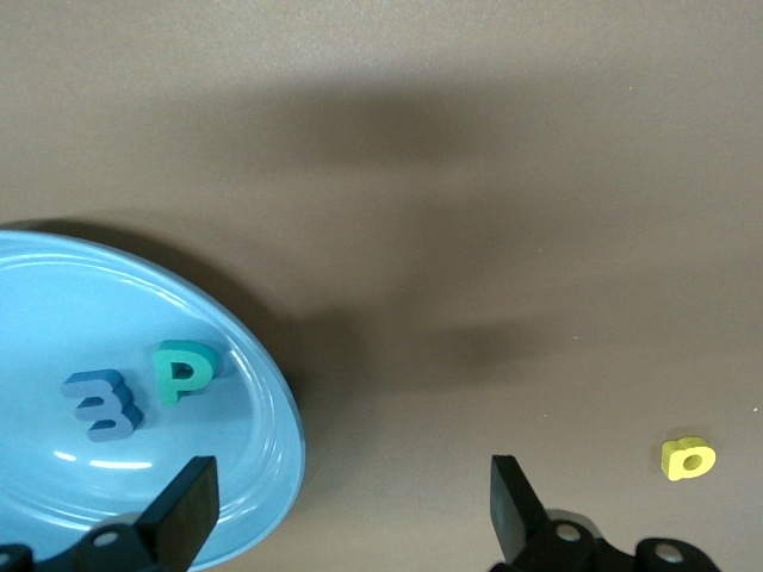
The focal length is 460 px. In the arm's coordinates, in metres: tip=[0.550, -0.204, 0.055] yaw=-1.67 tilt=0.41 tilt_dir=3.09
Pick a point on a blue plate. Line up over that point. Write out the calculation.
Blue plate: pixel (86, 306)
Going straight down, the gripper lands at: (359, 361)
Error right in the image ≈ -0.115 m
Error up in the image ≈ 0.037 m
Image right, in the arm's axes = (cos(yaw), sin(yaw)) = (cos(-1.67), sin(-1.67)) = (-0.099, -0.995)
Image up, in the arm's axes = (-sin(yaw), cos(yaw)) = (0.995, -0.099)
Move = error right * image right + error up * image up = -0.115 * (-0.099, -0.995) + 0.037 * (0.995, -0.099) = (0.048, 0.111) m
Goal = tip + move = (0.550, -0.204) + (0.048, 0.111) = (0.598, -0.093) m
Length of the move = sqrt(0.048^2 + 0.111^2) = 0.121 m
Lined up before the move (within 0.02 m)? 0.121 >= 0.02, so no
